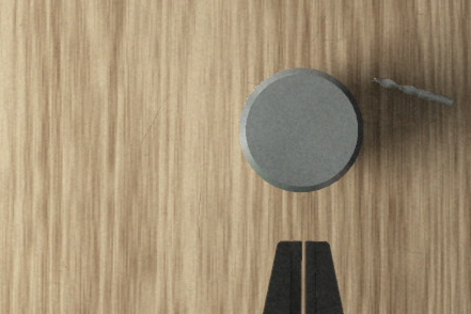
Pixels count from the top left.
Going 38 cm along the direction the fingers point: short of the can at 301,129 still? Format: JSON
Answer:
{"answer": false}
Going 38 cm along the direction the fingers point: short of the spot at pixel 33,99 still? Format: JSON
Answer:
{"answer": false}
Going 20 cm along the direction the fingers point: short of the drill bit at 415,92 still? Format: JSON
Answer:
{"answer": true}
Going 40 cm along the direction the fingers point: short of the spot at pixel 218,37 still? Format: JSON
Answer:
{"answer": false}
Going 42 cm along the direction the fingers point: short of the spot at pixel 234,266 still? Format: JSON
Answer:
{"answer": false}
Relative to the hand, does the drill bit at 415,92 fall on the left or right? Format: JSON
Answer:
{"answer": "right"}
